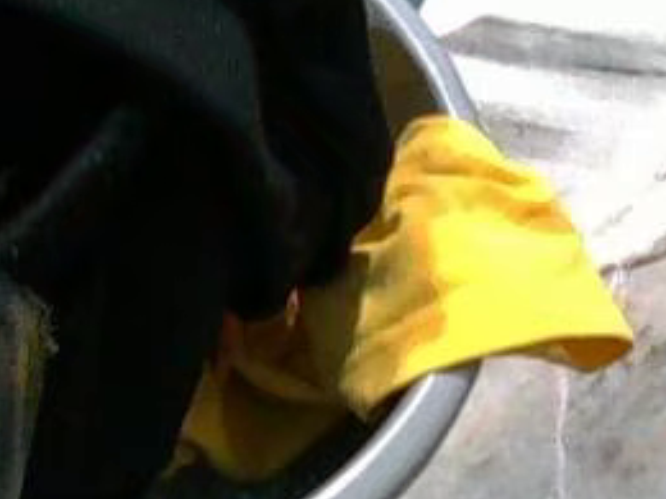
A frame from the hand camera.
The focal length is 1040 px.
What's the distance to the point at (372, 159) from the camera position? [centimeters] 29.0 centimeters
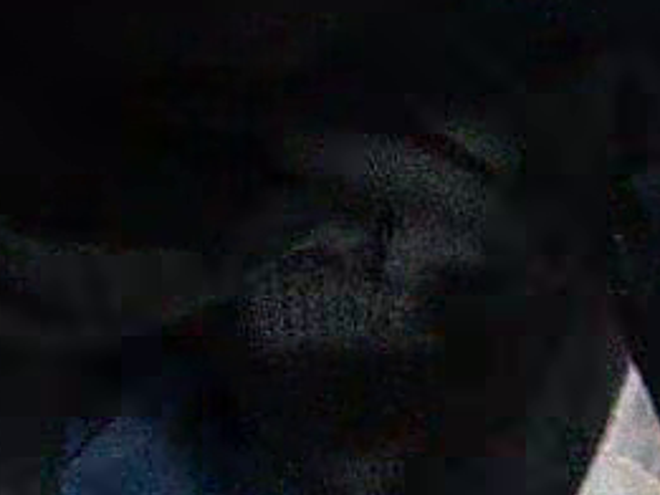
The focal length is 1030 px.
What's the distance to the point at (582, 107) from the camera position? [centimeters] 10.4 centimeters
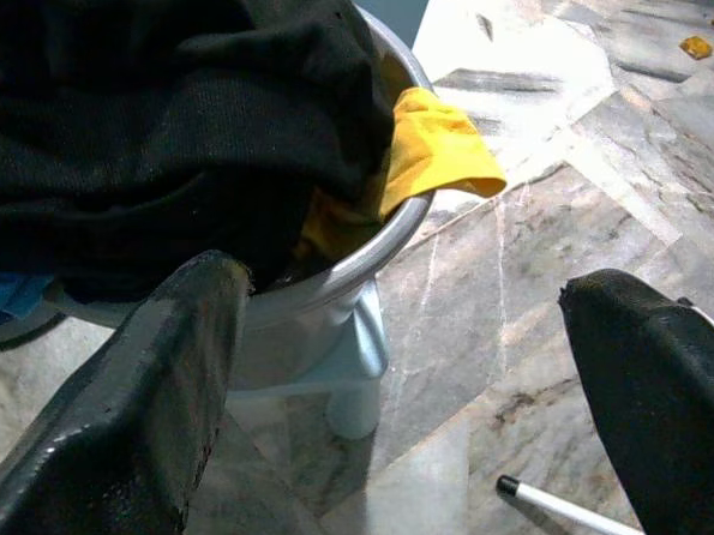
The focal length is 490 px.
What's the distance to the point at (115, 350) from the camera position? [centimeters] 6.5 centimeters
